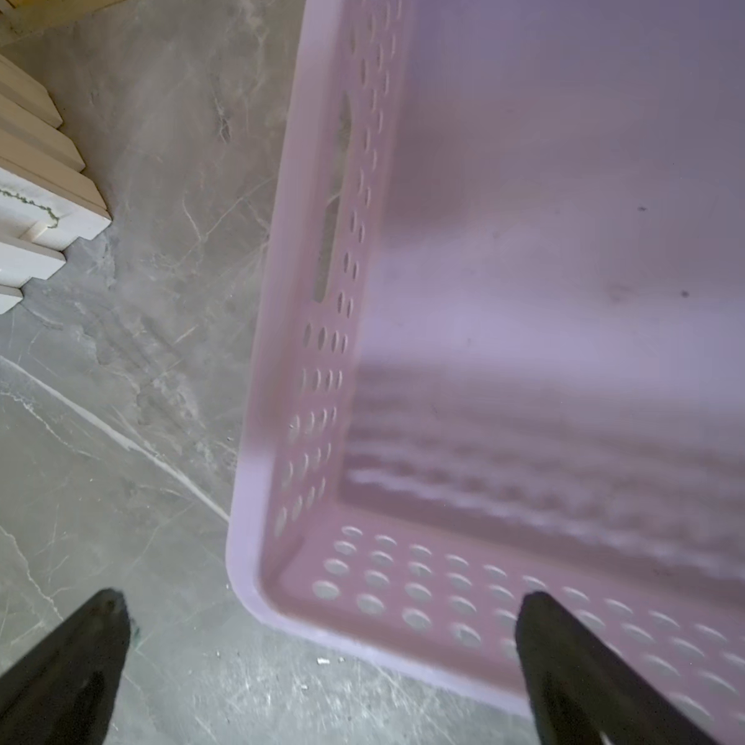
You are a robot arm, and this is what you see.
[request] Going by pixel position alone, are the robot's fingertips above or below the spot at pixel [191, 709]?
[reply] Above
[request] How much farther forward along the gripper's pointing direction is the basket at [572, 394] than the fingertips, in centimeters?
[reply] 9.7 centimeters
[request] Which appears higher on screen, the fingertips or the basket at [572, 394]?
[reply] The basket at [572, 394]
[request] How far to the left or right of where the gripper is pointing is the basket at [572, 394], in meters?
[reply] Right 0.110 meters
